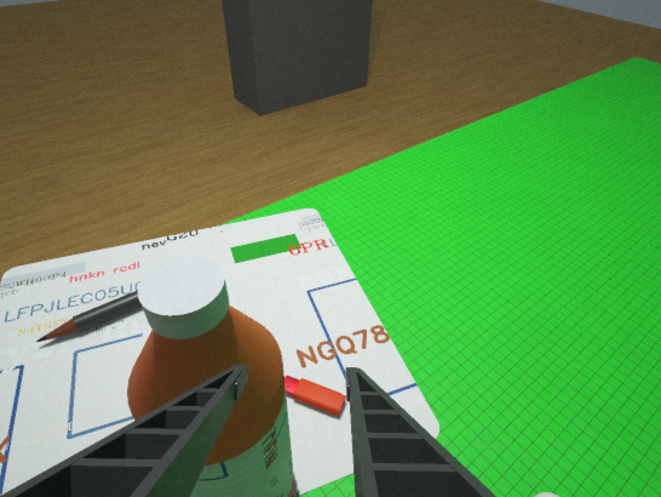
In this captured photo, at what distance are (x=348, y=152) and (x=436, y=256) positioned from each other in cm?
149.5

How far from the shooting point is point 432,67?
2697 mm

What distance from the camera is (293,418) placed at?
316 mm

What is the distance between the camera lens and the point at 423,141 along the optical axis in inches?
77.49

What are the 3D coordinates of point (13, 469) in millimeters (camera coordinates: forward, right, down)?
(290, -202, 141)

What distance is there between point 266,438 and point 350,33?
7.535ft

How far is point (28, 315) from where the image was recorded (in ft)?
1.257

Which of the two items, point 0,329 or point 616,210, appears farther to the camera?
point 616,210

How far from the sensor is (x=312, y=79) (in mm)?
2188

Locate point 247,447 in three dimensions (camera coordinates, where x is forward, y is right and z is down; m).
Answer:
(0.189, -0.035, 0.084)

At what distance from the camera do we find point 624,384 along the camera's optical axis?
0.339 m

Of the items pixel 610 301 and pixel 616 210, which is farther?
pixel 616 210

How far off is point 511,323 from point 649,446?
126 millimetres

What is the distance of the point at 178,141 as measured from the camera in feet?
6.305

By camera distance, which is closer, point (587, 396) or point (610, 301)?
point (587, 396)

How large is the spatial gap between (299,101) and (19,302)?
1.986 m

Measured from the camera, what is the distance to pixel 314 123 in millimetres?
2082

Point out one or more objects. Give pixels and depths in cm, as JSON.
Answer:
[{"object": "plug", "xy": [315, 395], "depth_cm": 31.9}, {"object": "marker", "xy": [96, 316], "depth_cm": 36.7}, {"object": "bottle", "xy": [197, 353], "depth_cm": 16.6}]
